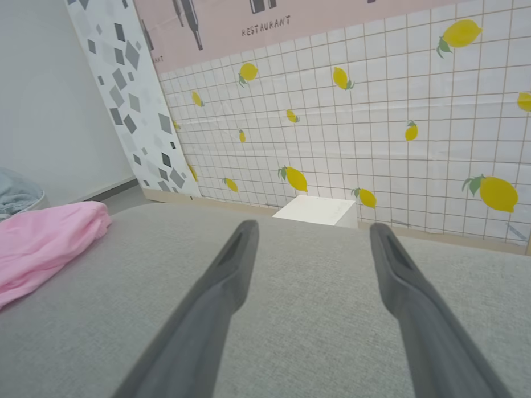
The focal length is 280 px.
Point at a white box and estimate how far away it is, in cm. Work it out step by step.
Position in the image: (319, 210)
Edge pixels: (283, 206), (357, 214)
Apparent span = sqrt((357 - 283)^2 + (214 - 206)^2) = 74 px
Real span ≈ 24.0 cm
Distance from the camera = focal length * real span / apparent span = 280 * 24.0 / 74 = 90.8 cm
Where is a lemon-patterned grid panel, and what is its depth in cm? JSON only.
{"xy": [396, 113], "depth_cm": 70.7}
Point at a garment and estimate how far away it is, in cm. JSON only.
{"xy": [19, 251], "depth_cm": 33.0}
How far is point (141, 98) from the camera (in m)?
1.225
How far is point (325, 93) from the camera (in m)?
0.780
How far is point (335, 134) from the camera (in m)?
0.821
